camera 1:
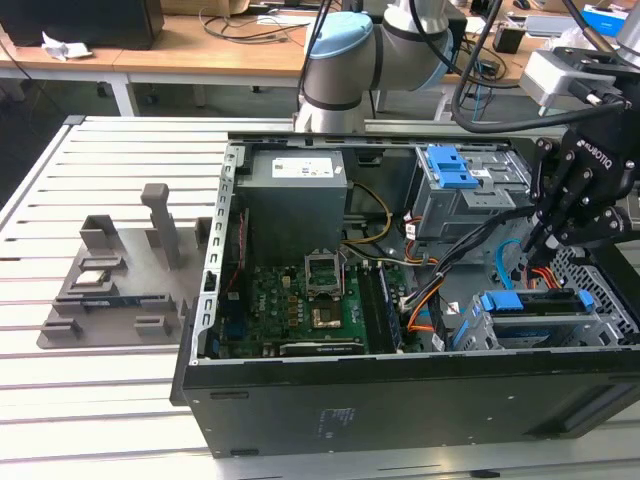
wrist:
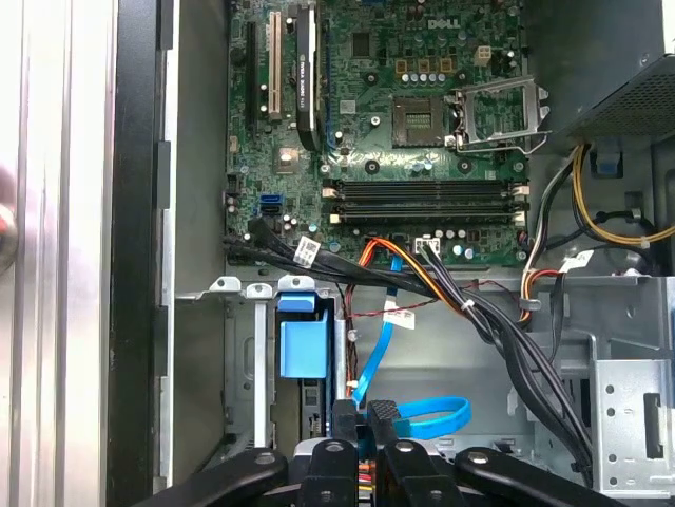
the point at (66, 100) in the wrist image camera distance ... 37.7 centimetres
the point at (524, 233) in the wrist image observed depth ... 32.7 centimetres
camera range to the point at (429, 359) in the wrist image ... 35.0 centimetres
